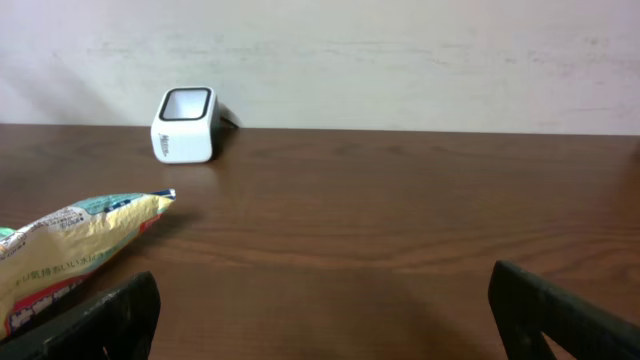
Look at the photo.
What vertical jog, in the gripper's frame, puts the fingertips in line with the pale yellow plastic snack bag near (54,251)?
Down: 8.3 cm
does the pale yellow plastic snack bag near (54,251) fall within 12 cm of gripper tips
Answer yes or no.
No
